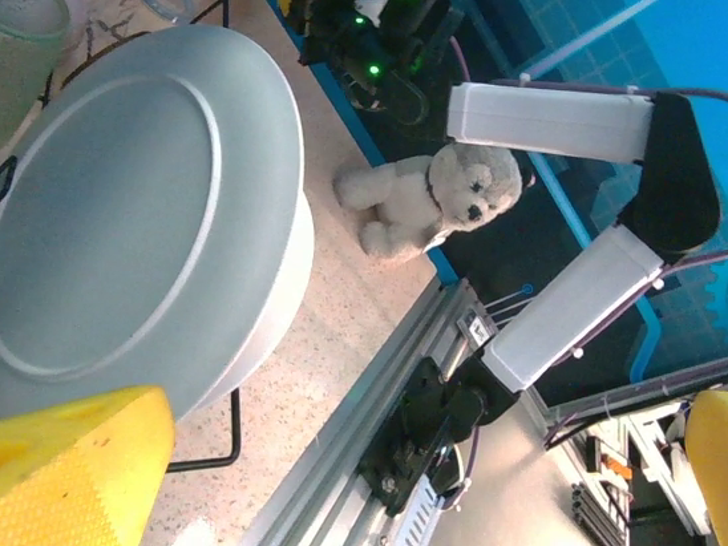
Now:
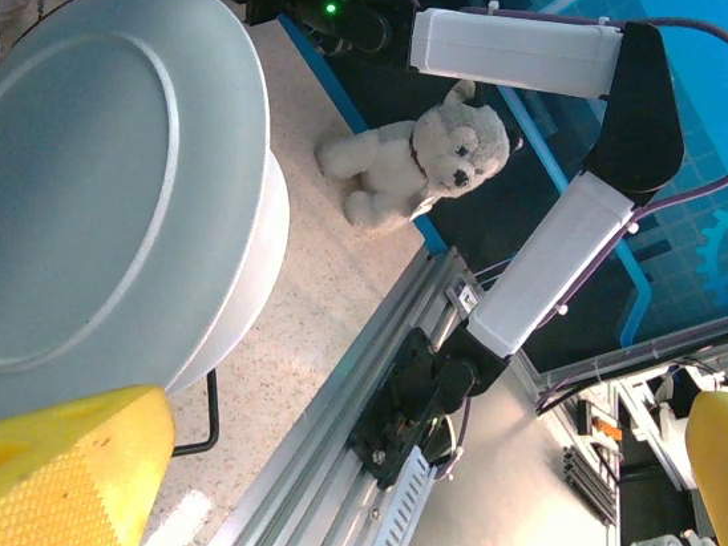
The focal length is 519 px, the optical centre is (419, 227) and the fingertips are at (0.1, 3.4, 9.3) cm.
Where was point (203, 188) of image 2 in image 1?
[242, 217]
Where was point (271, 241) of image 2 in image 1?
[297, 267]
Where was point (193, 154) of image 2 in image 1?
[234, 186]
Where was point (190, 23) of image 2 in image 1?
[234, 67]
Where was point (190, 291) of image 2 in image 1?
[225, 313]
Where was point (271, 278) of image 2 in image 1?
[296, 303]
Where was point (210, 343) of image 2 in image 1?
[240, 362]
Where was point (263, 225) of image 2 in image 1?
[290, 252]
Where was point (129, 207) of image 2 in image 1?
[173, 233]
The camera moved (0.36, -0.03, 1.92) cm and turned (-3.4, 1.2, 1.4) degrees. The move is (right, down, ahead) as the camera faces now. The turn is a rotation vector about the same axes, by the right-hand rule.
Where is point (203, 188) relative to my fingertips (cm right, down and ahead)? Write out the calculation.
Match in image 1: (242, 217)
Lens distortion: small
With the camera's turn undone = (242, 217) rotated by (3.4, -1.2, -1.4) degrees = (229, 190)
Parallax in x = 229 - 203 = 26 px
Pixels from centre = 229 - 419 = -190 px
Depth = (focal length · move right - pixels from centre · move ahead) / parallax = (519 · 0.36 - (-190) · 1.92) / 26 = (186.84 - (-364.8)) / 26 = 551.64 / 26 = 21.2 cm
Right of the camera = (x - centre x) · depth / focal length = (203 - 419) · 21.2 / 519 = -8.8 cm
Down from the camera = (y - centre y) · depth / focal length = (188 - 227) · 21.2 / 519 = -1.6 cm
From the fingertips = (right, down, depth) - fingertips = (-8.8, -1.6, 21.2) - (0.1, 3.4, 9.3) = (-8.9, -5.0, 11.9) cm
Would the fingertips close on that exact spot? no
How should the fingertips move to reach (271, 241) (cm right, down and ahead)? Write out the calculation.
Match in image 1: (297, 267)
Lens distortion: small
With the camera's turn undone = (297, 267) rotated by (3.4, -1.2, -1.4) degrees = (286, 239)
Parallax in x = 286 - 271 = 15 px
Pixels from centre = 286 - 419 = -133 px
Depth = (focal length · move right - pixels from centre · move ahead) / parallax = (519 · 0.36 - (-133) · 1.92) / 15 = (186.84 - (-255.36)) / 15 = 442.2 / 15 = 29.5 cm
Right of the camera = (x - centre x) · depth / focal length = (271 - 419) · 29.5 / 519 = -8.4 cm
Down from the camera = (y - centre y) · depth / focal length = (241 - 227) · 29.5 / 519 = 0.8 cm
From the fingertips = (right, down, depth) - fingertips = (-8.4, 0.8, 29.5) - (0.1, 3.4, 9.3) = (-8.5, -2.6, 20.2) cm
Would the fingertips close on that exact spot? no
